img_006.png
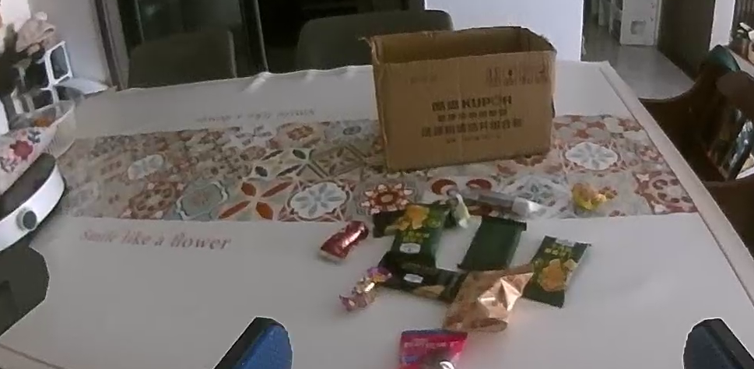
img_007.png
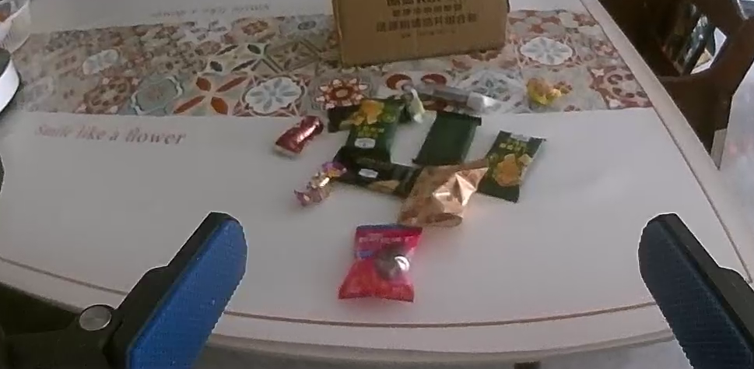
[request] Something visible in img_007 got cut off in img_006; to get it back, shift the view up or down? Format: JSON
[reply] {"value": "down"}
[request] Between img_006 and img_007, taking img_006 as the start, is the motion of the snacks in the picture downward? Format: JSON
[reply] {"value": "no"}
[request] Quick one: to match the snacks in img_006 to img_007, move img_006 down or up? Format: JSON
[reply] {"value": "up"}
